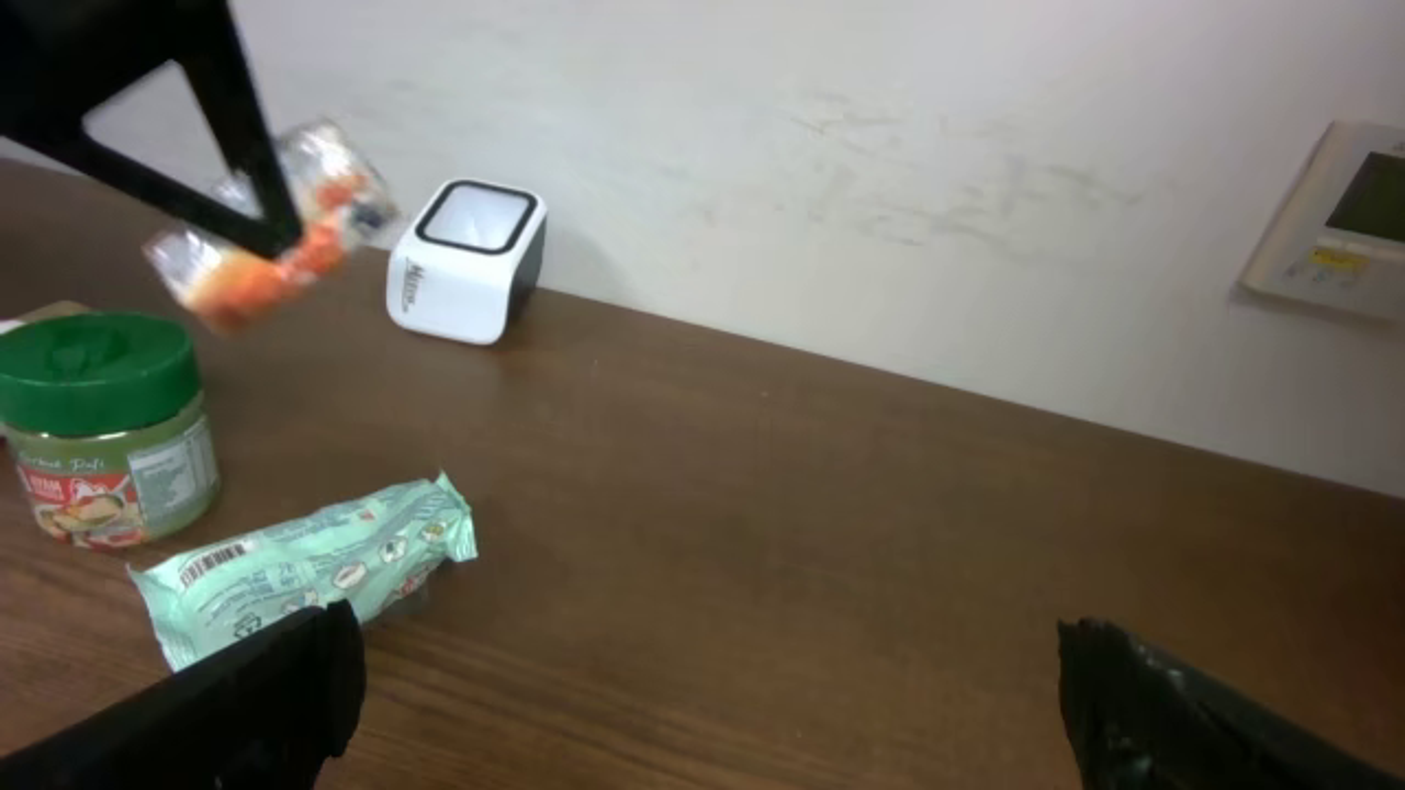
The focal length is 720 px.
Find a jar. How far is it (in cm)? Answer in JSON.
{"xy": [104, 424], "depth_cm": 27.7}
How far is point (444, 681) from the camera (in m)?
0.281
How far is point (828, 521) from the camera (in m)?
0.422
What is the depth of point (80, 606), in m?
0.280
